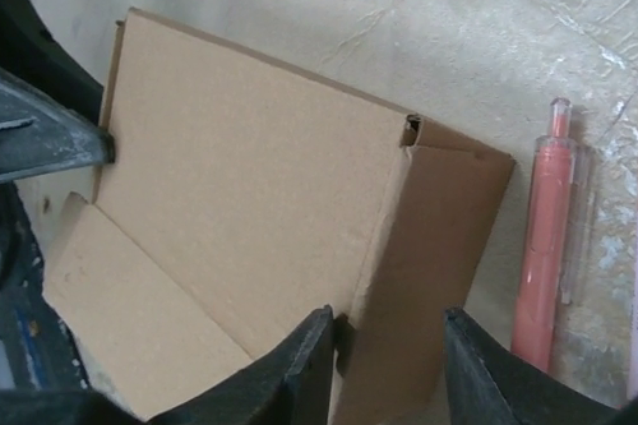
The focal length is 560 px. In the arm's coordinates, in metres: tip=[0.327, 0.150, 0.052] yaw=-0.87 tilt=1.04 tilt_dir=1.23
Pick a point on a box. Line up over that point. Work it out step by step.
Box: pixel (294, 199)
Going straight down, the gripper lands at: (392, 305)
Gap right in the picture ≈ -0.033 m
Gap up in the picture ≈ 0.029 m
Picture right, in the arm's axes = (cos(yaw), sin(yaw)) = (cos(-0.87), sin(-0.87)) = (0.645, -0.764)
Picture up, in the arm's axes = (-sin(yaw), cos(yaw)) = (0.764, 0.645)
Move = gap right · picture right + gap up · picture up = -0.033 · (0.645, -0.764) + 0.029 · (0.764, 0.645) = (0.001, 0.044) m
New position = tip + move = (0.327, 0.150) + (0.001, 0.044) = (0.328, 0.194) m
Length of the move = √(0.001² + 0.044²) = 0.044 m
Lined up already (within 0.02 m)? 0.044 ≥ 0.02, so no
